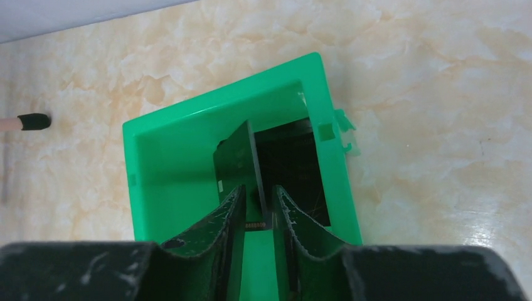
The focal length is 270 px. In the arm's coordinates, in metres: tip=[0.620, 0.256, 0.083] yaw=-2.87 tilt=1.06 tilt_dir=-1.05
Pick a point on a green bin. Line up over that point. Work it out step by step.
Green bin: at (174, 136)
Going straight down, the gripper lands at: (264, 189)
Gap right in the image ≈ -0.047 m
Gap up in the image ≈ 0.031 m
Image right, in the arm's axes = (cos(yaw), sin(yaw)) = (cos(-2.87), sin(-2.87)) = (-0.963, -0.268)
Image up, in the arm's axes = (-sin(yaw), cos(yaw)) = (0.268, -0.963)
Move = gap right × image right + gap up × image up = -0.047 × (-0.963, -0.268) + 0.031 × (0.268, -0.963) = (0.054, -0.017) m
Target = tip + move = (0.620, 0.256) + (0.054, -0.017) = (0.674, 0.239) m
Length of the move = √(0.054² + (-0.017)²) = 0.057 m
Lined up before the move (within 0.02 m)? 0.057 ≥ 0.02, so no
